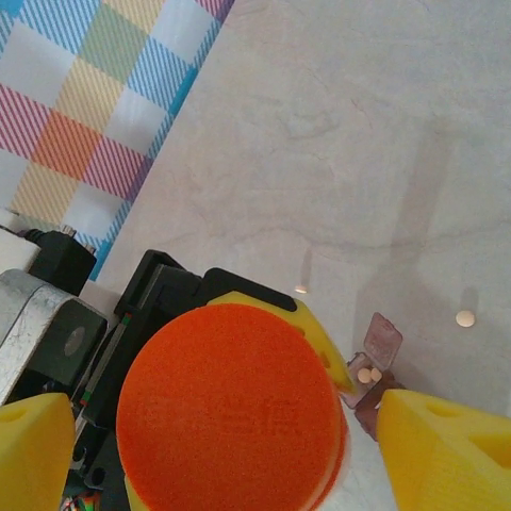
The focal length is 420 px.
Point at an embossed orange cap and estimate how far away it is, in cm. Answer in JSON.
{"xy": [232, 423], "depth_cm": 8.8}
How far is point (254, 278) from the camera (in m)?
0.455
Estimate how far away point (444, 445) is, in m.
0.068
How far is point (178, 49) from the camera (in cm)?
70.2
